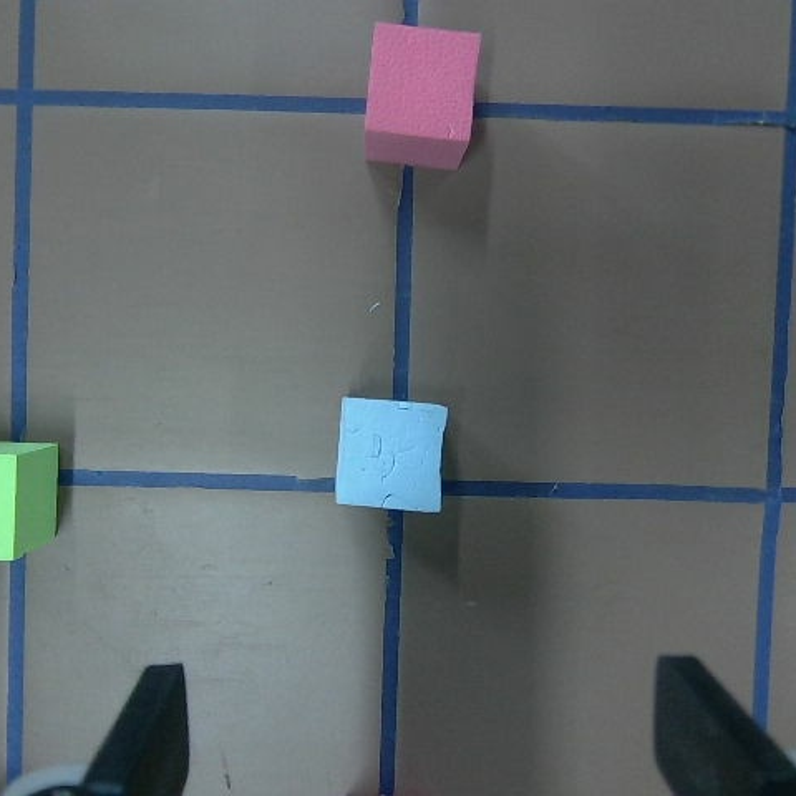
Question: what is distance of the blue block to the camera
Report lengths in cm. Number only.
Answer: 42.8

